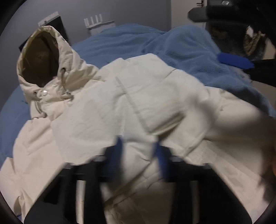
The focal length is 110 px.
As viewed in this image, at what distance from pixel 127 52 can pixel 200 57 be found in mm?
240

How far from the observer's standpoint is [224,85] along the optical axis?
0.471 ft

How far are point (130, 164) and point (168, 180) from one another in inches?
1.74

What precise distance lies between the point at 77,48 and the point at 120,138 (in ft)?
2.193

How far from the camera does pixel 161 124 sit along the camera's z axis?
118mm

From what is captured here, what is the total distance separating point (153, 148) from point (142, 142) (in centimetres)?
1.3

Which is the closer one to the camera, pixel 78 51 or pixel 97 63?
pixel 97 63

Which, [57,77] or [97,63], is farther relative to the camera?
[97,63]

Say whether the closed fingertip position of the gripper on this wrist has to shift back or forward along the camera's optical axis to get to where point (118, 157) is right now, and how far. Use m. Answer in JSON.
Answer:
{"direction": "back", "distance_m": 0.036}

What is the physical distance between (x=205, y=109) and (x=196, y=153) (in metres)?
0.059

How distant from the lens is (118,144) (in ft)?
0.342

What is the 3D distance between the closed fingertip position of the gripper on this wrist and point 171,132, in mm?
45

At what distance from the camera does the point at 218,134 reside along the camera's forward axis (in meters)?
0.101

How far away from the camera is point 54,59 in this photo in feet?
0.863

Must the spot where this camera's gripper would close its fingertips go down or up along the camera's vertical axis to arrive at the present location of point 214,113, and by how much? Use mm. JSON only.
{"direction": "up", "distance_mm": 35}

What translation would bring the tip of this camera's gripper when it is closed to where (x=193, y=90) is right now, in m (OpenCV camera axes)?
(0.080, -0.069, 0.007)

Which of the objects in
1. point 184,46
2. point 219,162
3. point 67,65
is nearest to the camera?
point 219,162

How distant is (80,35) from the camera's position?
40.18 inches

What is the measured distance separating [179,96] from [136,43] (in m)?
0.334

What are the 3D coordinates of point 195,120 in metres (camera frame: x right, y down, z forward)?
(0.075, 0.010, 0.126)

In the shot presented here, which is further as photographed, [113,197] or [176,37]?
[176,37]

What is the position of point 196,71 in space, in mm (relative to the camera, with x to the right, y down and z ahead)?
(134, -95, 203)

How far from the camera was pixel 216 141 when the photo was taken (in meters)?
0.102

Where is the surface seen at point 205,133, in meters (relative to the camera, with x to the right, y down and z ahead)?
(0.085, 0.026, 0.113)

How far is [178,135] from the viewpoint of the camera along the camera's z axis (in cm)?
12.9

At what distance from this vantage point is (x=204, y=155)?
10.6 centimetres

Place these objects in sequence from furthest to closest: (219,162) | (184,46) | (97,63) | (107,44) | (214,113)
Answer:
(107,44) > (97,63) > (184,46) > (214,113) > (219,162)
